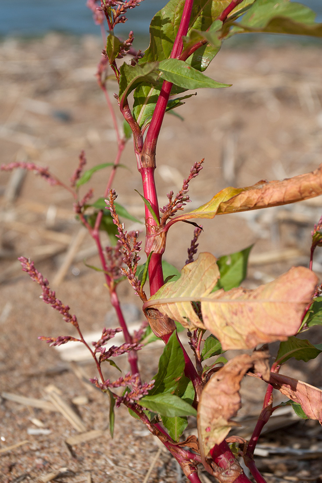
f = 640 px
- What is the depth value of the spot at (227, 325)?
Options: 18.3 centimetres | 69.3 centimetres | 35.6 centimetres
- 35.6 centimetres
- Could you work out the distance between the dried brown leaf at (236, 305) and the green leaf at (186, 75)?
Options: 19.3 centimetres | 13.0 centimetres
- 13.0 centimetres
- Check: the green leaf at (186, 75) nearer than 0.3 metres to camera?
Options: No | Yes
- No
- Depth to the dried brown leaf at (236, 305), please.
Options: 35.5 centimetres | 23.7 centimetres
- 35.5 centimetres
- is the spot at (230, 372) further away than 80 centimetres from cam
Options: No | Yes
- No
